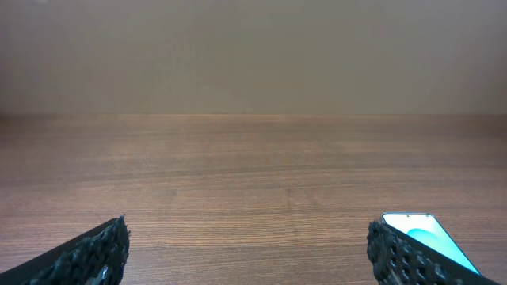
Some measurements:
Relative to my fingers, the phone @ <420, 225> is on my right.
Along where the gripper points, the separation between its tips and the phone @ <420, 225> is 0.170 metres.
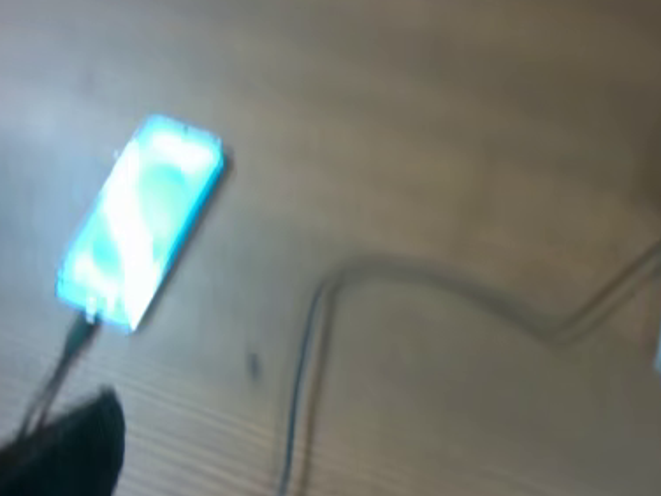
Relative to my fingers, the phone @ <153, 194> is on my left.
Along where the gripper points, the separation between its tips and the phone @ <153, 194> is 0.321 metres.
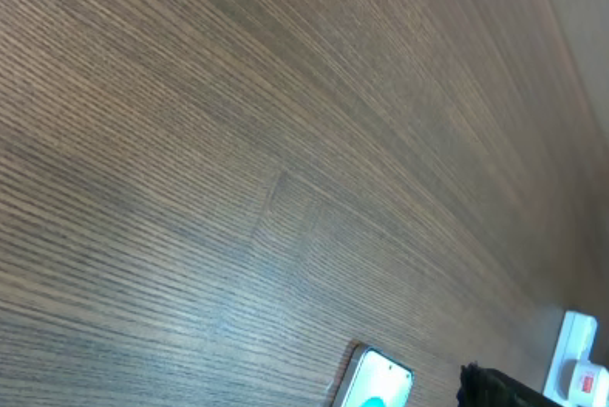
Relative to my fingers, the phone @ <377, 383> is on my right.
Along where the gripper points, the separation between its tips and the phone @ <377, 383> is 0.165 metres.
